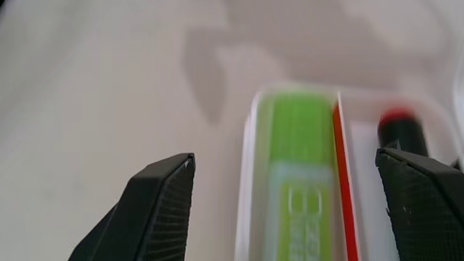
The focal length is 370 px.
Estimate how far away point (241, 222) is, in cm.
14.7
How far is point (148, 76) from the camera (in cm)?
18.7
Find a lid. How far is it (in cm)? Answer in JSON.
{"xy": [302, 122], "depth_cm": 15.9}
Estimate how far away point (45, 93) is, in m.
0.17
